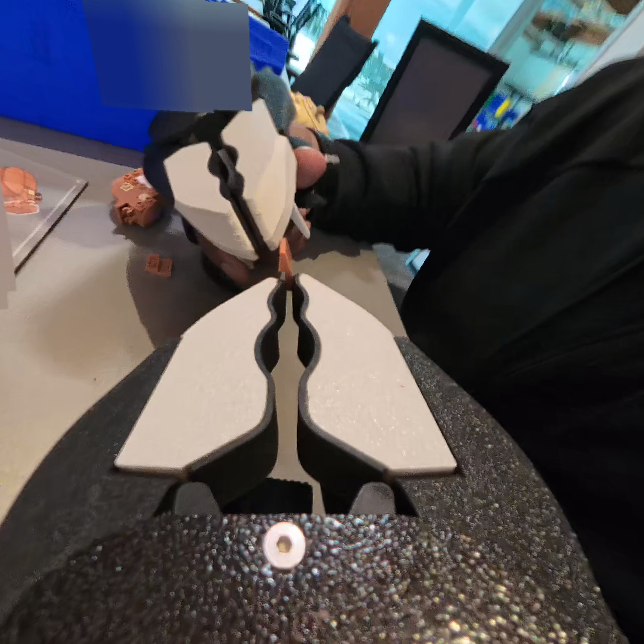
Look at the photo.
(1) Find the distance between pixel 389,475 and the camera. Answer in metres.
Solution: 0.065 m.
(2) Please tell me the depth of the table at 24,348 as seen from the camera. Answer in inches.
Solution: 6.0 in.
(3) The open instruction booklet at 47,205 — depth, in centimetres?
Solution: 20.7 cm.
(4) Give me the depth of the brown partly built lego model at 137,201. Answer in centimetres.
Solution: 23.1 cm.
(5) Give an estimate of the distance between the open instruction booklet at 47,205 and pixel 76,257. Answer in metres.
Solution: 0.047 m.
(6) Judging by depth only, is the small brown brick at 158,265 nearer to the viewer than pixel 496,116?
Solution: Yes.
